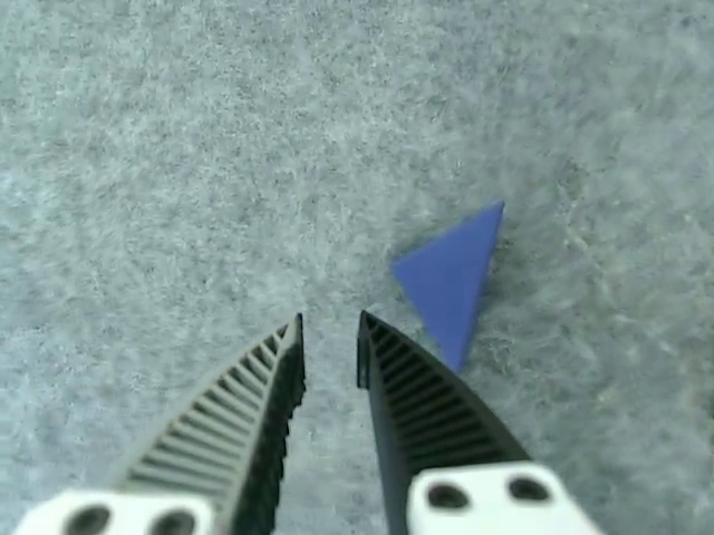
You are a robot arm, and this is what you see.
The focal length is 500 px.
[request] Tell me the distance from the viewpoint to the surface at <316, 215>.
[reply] 19.9 centimetres
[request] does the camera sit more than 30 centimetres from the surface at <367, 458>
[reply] no
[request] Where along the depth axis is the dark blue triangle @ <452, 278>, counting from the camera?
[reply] 18.5 centimetres
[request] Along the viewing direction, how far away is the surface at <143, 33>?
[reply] 20.7 centimetres
